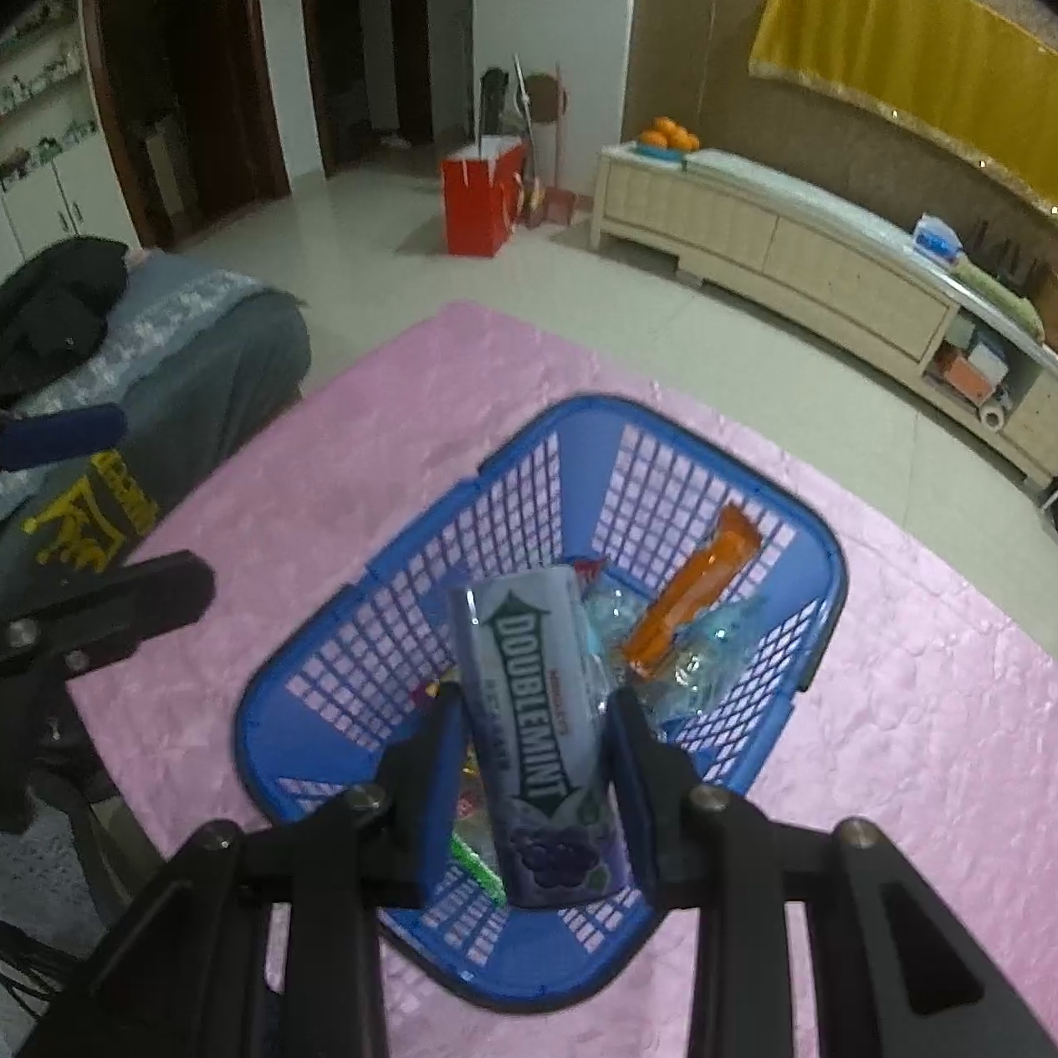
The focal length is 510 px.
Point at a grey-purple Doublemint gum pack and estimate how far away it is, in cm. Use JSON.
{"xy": [534, 711], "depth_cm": 9.5}
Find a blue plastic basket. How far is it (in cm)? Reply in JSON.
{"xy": [826, 535], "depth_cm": 22.6}
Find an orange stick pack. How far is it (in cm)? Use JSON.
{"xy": [688, 602], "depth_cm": 26.0}
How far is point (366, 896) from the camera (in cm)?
5.7
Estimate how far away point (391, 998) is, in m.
0.21
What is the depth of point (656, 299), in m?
1.32
